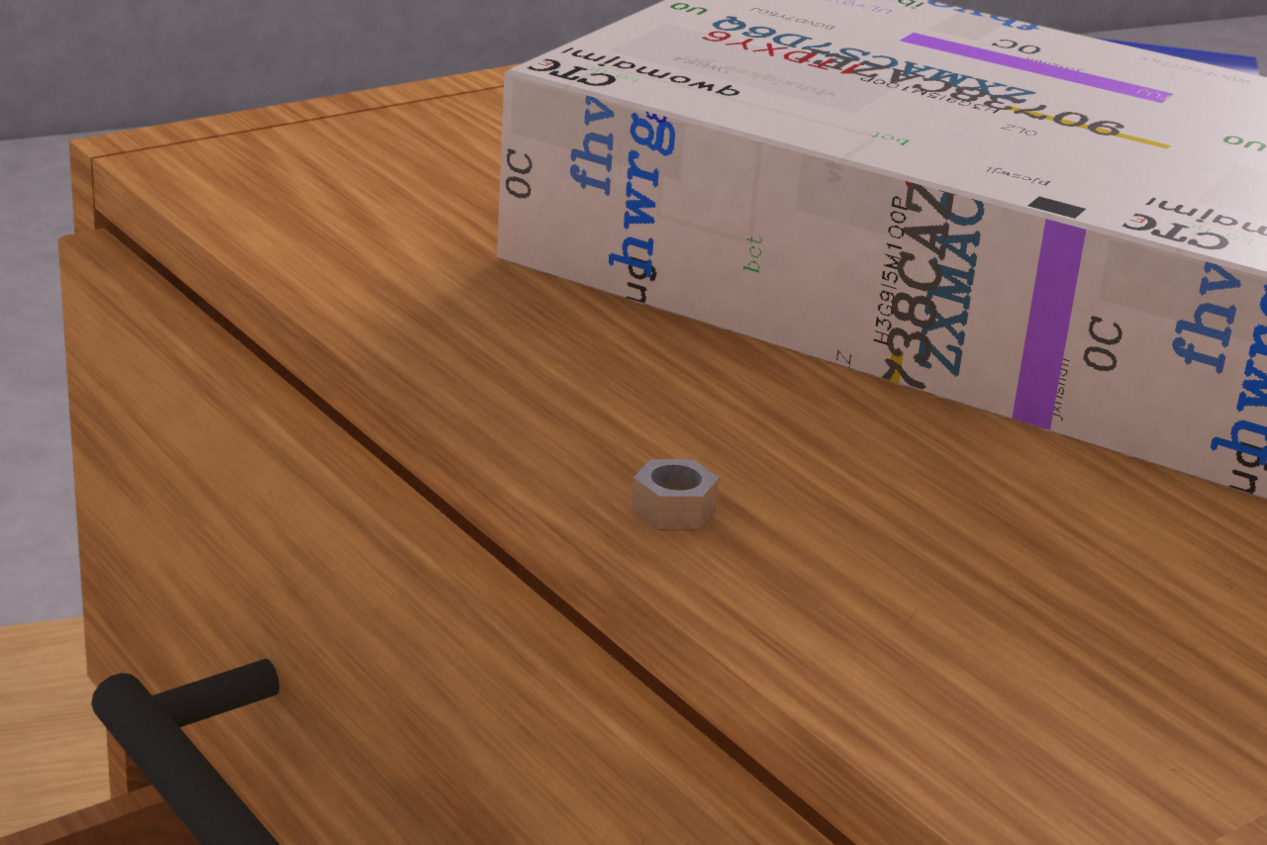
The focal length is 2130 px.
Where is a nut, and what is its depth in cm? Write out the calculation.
Pixel: (674, 494)
Endpoints: (633, 494), (717, 494)
Size in pixels = 717 - 633 = 84 px
Physical size ≈ 1.4 cm
Depth = focal length * physical size / size in pixels = 2130 * 1.4 / 84 = 35.5 cm
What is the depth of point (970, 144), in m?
0.41
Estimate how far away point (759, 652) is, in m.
0.33
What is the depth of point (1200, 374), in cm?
38.2
